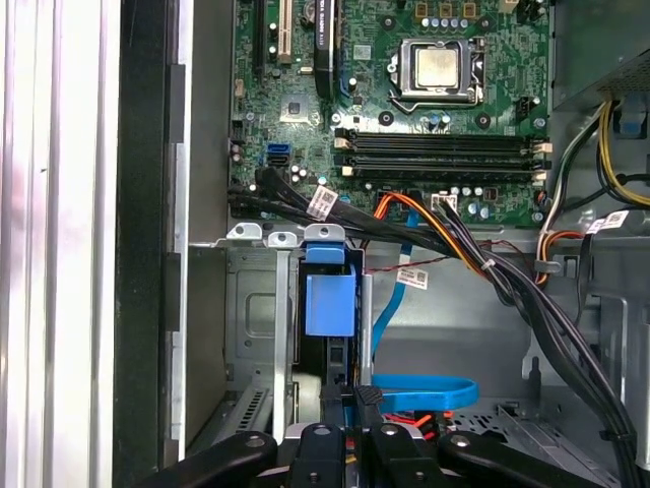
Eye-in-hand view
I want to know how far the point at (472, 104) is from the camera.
~311 millimeters
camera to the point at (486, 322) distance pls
~332 millimeters
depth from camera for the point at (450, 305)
~332 millimeters
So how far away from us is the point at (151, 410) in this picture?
~159 millimeters
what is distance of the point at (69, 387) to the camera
~339 millimeters
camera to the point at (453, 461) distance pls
~102 millimeters
